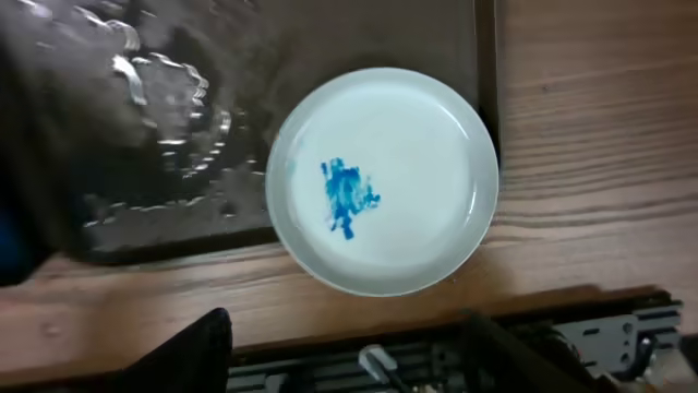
how far forward must the claw go to be level with the droplet-speckled plate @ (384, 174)
Use cm.

approx. 21.3 centimeters

what's the side-to-side gap from the fingers to the droplet-speckled plate
Use cm.

right by 3.2 centimeters

